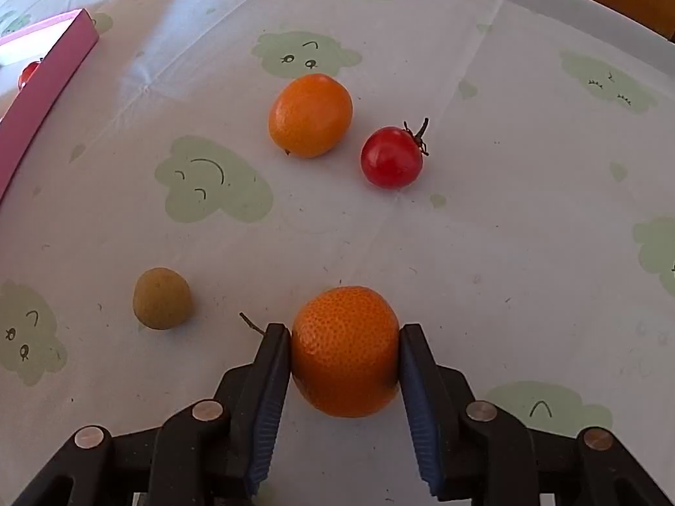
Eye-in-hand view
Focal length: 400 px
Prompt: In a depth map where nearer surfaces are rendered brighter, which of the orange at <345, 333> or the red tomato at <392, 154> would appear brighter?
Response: The orange

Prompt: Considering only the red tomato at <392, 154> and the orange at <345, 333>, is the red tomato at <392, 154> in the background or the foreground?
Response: The background

